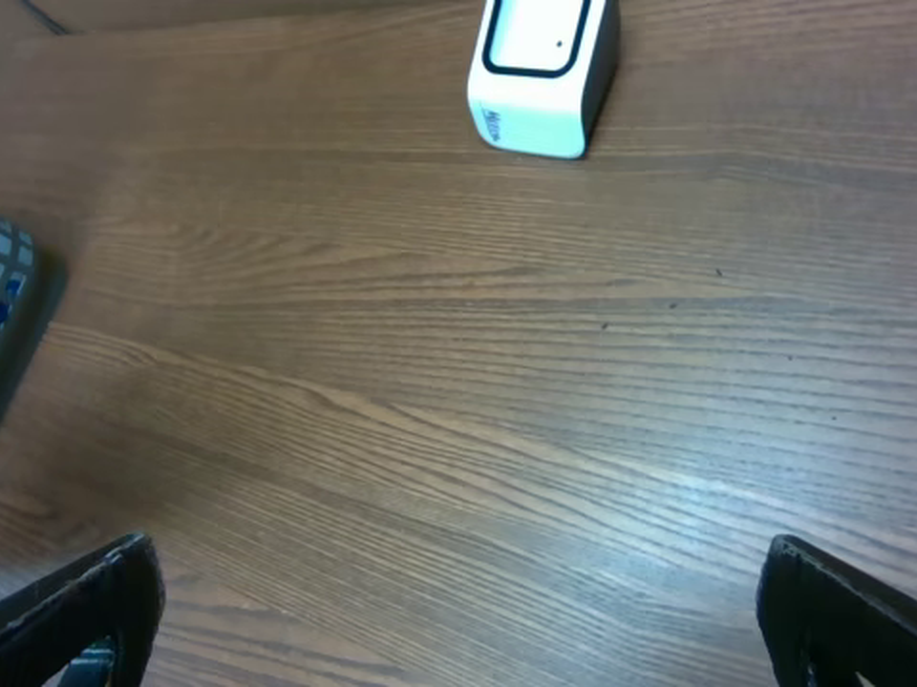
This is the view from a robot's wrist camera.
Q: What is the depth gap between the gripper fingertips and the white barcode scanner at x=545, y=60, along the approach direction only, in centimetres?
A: 39.5 centimetres
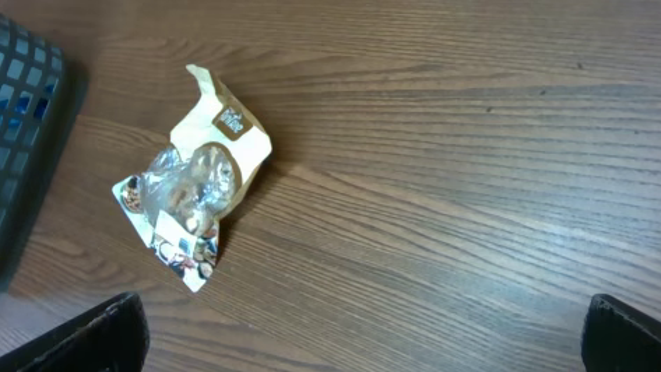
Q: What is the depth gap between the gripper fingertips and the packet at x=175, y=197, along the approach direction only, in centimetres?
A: 32.9 centimetres
